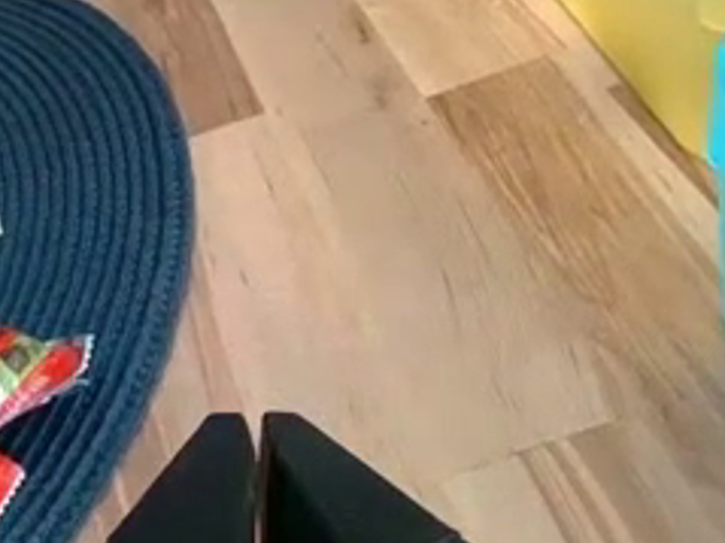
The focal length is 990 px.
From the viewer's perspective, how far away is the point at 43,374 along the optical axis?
0.237 metres

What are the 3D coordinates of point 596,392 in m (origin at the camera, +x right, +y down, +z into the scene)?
(0.048, 0.026, 0.235)

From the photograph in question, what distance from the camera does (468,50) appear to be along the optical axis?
321 millimetres

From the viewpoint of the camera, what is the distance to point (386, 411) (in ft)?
0.775

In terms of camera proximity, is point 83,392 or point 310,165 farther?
point 310,165

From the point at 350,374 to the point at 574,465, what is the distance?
0.173 ft

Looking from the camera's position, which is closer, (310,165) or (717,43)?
(717,43)

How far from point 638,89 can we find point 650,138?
0.060 feet

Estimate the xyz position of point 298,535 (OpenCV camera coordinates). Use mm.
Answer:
(-5, 22, 86)

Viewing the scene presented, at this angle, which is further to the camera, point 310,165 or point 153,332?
point 310,165

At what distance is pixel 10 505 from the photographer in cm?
22.5

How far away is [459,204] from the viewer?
0.912 feet

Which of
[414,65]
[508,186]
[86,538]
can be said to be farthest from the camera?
[414,65]

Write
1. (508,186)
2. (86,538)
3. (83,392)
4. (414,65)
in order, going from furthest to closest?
(414,65) > (508,186) > (83,392) > (86,538)

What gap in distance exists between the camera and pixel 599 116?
0.294m

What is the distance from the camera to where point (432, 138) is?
0.296m

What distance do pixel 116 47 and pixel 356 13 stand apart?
0.082 m

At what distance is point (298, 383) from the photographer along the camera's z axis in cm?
24.4

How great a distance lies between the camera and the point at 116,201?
292 millimetres

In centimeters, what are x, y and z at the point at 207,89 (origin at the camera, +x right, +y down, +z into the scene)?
(-5.0, -5.8, 32.5)

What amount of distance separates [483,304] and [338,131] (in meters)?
0.077

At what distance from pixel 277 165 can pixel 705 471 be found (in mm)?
138
